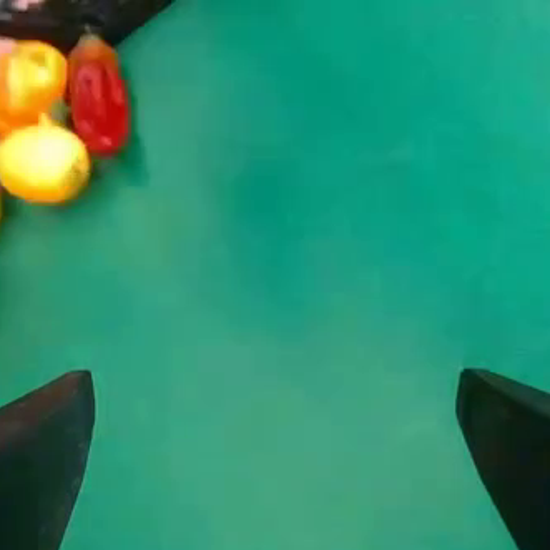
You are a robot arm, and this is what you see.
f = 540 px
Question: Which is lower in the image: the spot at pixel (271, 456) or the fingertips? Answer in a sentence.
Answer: The spot at pixel (271, 456) is lower in the image.

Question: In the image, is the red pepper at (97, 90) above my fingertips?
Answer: Yes.

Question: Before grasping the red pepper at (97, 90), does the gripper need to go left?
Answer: Yes

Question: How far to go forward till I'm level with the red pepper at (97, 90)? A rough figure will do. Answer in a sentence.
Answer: Along the tool axis, the red pepper at (97, 90) sits beyond the tool tip by 14 inches.

